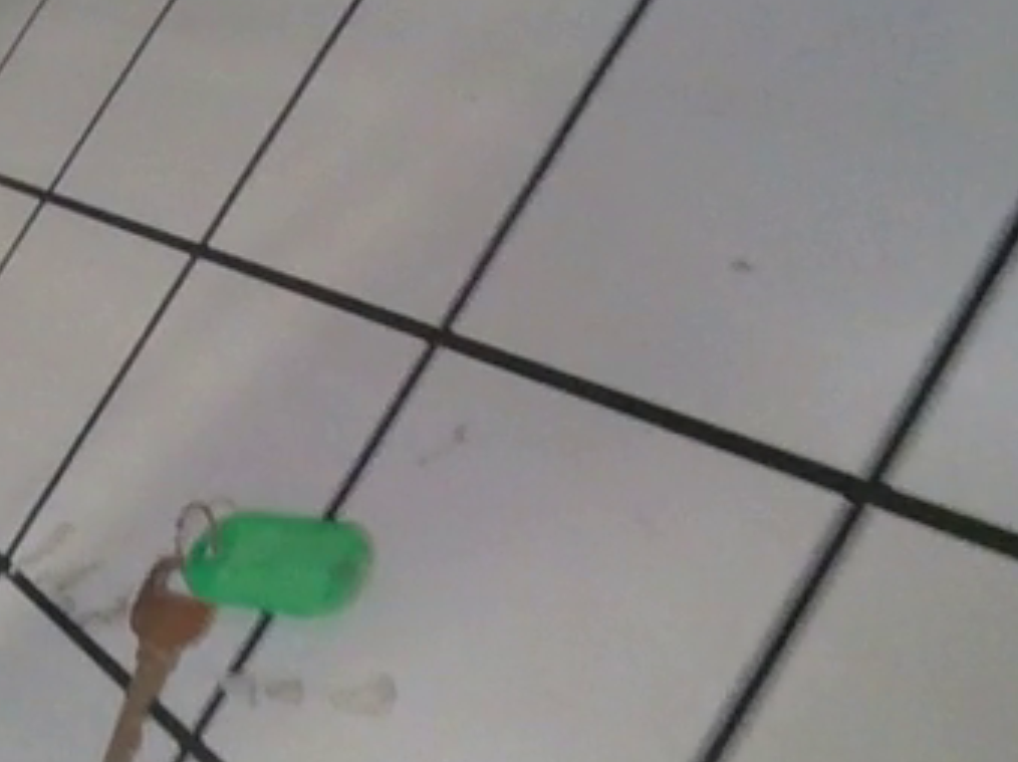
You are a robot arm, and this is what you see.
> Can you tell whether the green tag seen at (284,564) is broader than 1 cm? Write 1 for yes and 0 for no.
1
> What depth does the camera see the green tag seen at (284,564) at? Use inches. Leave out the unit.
9.8
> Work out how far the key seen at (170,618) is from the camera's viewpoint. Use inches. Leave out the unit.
10.5
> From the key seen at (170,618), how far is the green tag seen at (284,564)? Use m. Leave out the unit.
0.036
